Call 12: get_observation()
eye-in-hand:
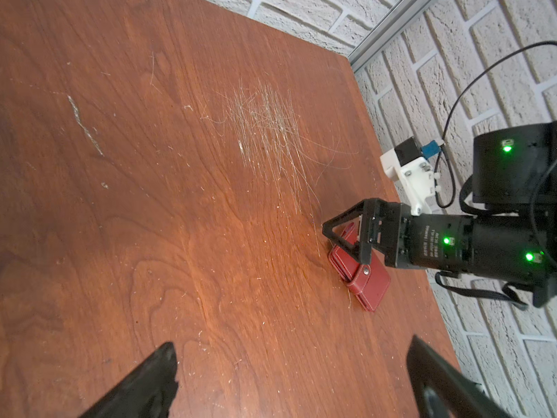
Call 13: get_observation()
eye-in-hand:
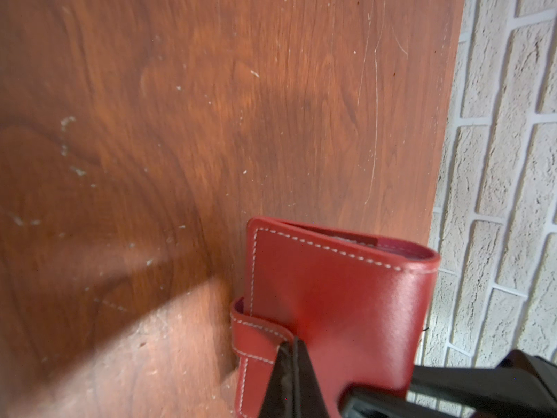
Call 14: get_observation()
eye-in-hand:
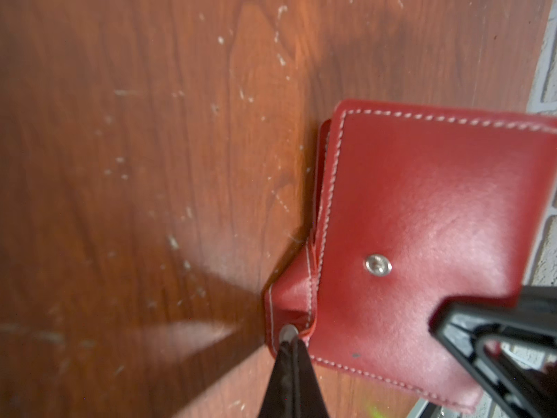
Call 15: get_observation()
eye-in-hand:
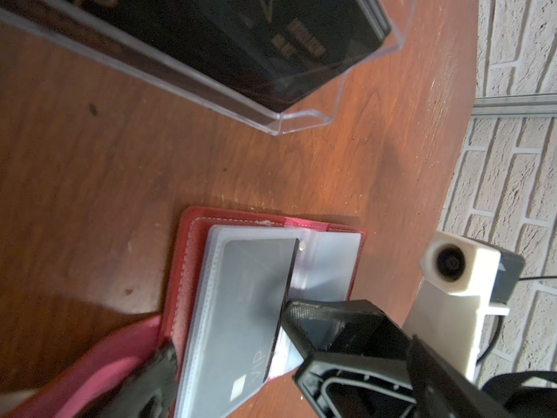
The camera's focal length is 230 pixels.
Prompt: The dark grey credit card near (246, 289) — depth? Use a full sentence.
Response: In this image, the depth of the dark grey credit card near (246, 289) is roughly 11.3 centimeters.

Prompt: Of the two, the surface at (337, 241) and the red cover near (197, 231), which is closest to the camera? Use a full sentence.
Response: Comparing the surface at (337, 241) with the red cover near (197, 231), the nearer to the camera is the red cover near (197, 231).

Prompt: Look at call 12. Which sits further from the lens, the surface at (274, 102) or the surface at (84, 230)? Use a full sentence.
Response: Of the surface at (84, 230) and the surface at (274, 102), the one sitting further away is the surface at (274, 102).

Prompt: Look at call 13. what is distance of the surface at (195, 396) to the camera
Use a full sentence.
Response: The surface at (195, 396) appears at a camera distance of 11.9 centimeters.

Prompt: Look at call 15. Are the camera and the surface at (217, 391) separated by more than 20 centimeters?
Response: no

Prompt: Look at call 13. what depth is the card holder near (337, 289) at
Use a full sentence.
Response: The card holder near (337, 289) lies at roughly 8.5 centimeters from the camera.

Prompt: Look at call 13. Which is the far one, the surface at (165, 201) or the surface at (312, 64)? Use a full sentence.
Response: Looking at the surface at (165, 201) and the surface at (312, 64), the one further back is the surface at (312, 64).

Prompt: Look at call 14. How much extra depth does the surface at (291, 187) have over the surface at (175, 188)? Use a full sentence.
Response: The distance from the camera to the surface at (291, 187) exceeds that to the surface at (175, 188) by 2.5 centimeters.

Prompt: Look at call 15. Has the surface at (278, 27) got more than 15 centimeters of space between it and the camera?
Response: no

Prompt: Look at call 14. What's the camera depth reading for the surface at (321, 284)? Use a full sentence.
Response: The surface at (321, 284) is at a depth of 9.7 centimeters.

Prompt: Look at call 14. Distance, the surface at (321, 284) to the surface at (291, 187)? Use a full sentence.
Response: The distance from the surface at (321, 284) to the surface at (291, 187) is 4.0 centimeters.

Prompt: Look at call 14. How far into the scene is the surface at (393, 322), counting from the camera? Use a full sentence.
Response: Along the camera's viewing axis, the surface at (393, 322) is 8.9 centimeters out.

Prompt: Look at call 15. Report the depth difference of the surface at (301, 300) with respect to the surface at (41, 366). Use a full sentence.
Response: The difference in camera distance, the surface at (301, 300) minus the surface at (41, 366), is 7.0 centimeters.

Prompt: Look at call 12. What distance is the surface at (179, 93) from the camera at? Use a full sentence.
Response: The surface at (179, 93) has a depth from the camera of 26.9 centimeters.

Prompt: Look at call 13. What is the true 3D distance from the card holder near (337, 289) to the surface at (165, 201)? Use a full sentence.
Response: The distance of the card holder near (337, 289) from the surface at (165, 201) is about 7.4 centimeters.

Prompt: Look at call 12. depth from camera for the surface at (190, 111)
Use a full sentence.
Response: Relative to the camera, the surface at (190, 111) sits at a depth of 27.1 centimeters.

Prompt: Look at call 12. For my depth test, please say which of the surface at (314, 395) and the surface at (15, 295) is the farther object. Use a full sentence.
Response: Looking at the surface at (314, 395) and the surface at (15, 295), the one further back is the surface at (314, 395).

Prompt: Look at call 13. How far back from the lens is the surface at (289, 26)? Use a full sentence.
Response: The scene depth at the surface at (289, 26) is 12.3 centimeters.

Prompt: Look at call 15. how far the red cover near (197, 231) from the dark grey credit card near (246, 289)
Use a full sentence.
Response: The distance of the red cover near (197, 231) from the dark grey credit card near (246, 289) is about 3.7 centimeters.

